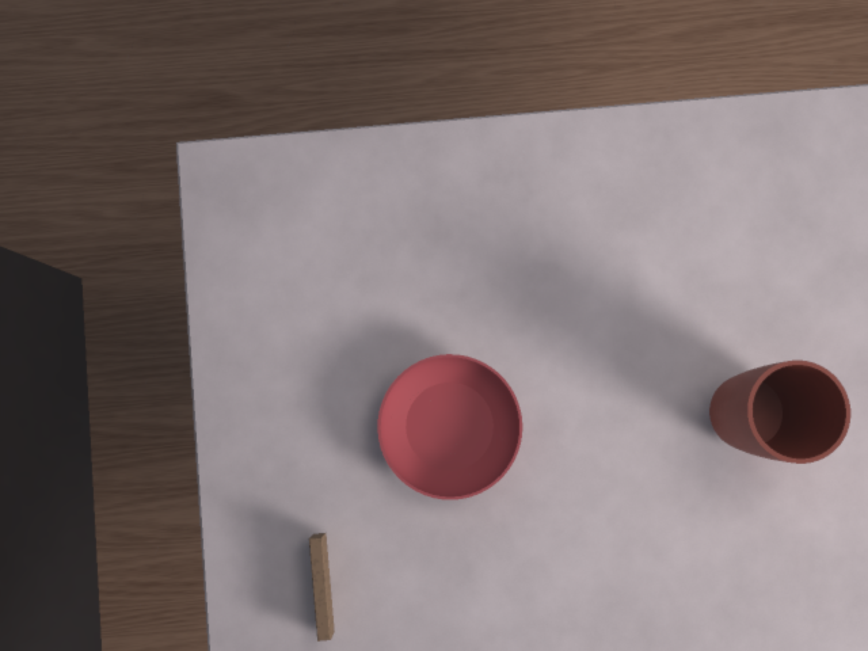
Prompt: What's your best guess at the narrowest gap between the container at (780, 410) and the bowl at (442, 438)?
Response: 14.6 cm

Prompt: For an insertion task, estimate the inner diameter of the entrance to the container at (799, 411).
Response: 6.3 cm

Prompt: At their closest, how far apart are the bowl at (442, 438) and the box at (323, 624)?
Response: 7.1 cm

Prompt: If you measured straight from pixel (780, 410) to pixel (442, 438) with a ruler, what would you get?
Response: 26.4 cm

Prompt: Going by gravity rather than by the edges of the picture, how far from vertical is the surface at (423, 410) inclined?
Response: 90°

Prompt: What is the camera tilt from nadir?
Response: 5°

